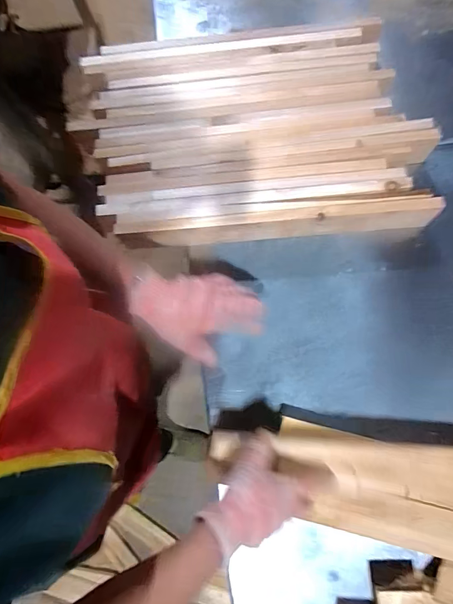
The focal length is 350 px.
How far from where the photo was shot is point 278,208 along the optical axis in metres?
0.593

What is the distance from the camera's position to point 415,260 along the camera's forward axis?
630 mm

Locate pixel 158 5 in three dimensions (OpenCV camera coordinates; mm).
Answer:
(-152, -660, 824)

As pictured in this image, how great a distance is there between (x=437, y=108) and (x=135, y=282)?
2.244ft

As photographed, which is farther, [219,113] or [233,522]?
[219,113]

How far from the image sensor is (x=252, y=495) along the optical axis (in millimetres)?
406

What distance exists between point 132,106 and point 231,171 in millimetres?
235

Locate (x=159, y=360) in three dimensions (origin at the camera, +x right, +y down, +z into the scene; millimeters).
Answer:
(-197, 175, 1035)

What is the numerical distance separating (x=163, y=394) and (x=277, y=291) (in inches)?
33.83

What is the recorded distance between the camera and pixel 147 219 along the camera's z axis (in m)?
0.599

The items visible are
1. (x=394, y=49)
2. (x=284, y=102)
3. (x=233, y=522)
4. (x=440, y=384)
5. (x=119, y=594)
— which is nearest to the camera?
(x=119, y=594)

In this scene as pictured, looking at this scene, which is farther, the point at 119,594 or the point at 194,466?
the point at 194,466

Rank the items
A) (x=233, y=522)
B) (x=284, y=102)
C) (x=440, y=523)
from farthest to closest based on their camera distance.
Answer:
(x=284, y=102)
(x=440, y=523)
(x=233, y=522)

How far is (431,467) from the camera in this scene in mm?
487

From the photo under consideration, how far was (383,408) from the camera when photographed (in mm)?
573

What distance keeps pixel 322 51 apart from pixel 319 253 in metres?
0.372

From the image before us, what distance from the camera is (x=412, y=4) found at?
0.754m

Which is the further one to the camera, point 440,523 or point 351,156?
point 351,156

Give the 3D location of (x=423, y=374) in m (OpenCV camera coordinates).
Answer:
(0.332, 0.123, 0.586)

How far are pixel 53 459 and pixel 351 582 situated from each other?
0.536m

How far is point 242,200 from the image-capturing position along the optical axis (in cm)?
59.9

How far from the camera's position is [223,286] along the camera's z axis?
50.2 centimetres

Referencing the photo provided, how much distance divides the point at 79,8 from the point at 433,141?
5.980 feet
